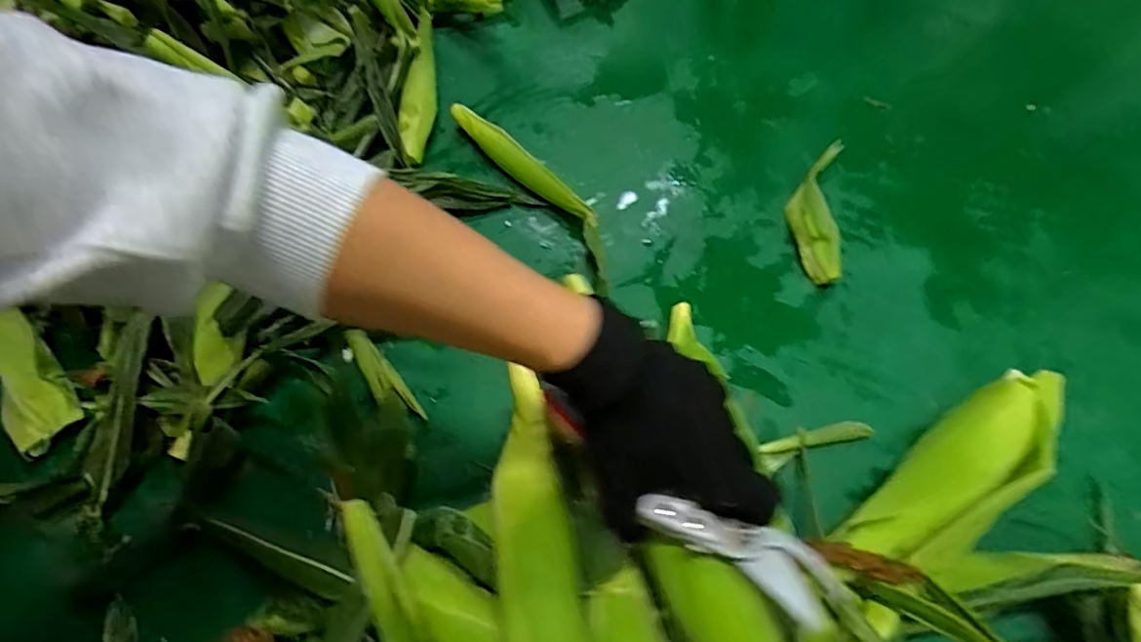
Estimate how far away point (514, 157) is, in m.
0.59
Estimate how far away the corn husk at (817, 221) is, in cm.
57.2
